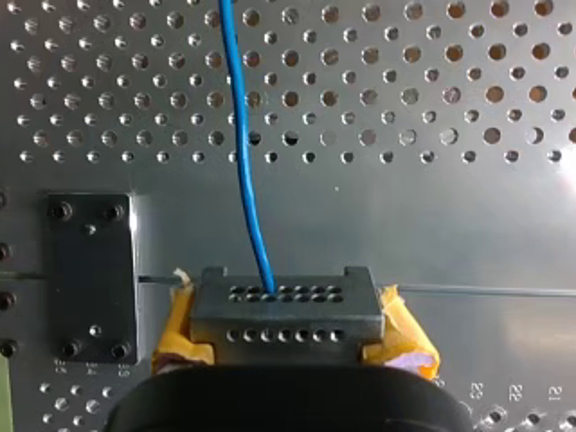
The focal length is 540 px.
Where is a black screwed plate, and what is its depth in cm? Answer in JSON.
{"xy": [90, 274], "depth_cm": 30.9}
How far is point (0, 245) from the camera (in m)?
0.317
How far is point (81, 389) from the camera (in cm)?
32.7
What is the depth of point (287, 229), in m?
0.292
